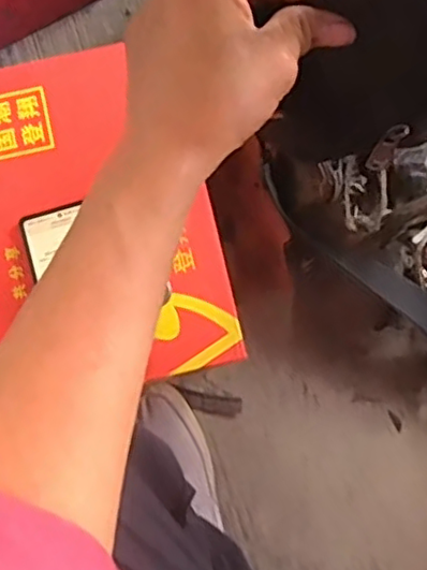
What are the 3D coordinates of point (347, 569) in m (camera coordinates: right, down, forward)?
(0.126, 0.270, 0.729)

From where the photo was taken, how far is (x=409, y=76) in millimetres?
350

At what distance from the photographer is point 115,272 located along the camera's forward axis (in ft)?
0.940

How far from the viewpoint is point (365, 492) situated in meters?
0.736

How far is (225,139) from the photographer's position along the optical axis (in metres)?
0.302

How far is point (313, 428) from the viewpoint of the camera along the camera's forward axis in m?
0.734

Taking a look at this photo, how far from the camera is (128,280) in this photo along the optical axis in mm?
289

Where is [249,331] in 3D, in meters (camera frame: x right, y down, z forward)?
(0.036, 0.045, 0.730)

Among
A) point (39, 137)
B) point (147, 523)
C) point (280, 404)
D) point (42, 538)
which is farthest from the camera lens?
point (280, 404)

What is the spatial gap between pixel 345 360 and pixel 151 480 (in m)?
0.372

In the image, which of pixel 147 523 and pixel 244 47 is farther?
pixel 147 523

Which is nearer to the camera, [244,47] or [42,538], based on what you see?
[42,538]

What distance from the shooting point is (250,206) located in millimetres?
719

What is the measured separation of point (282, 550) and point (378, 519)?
100 mm

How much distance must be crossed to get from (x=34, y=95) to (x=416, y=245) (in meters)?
0.396

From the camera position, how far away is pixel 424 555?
732 millimetres

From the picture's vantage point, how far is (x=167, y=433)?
0.669 metres

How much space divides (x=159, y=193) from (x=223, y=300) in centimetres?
33.0

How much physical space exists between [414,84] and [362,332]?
0.425 meters

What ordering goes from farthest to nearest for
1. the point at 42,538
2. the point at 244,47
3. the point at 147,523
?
1. the point at 147,523
2. the point at 244,47
3. the point at 42,538

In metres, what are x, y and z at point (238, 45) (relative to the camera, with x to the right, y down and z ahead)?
(0.012, -0.110, 0.297)

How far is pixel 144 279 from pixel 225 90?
0.305 ft
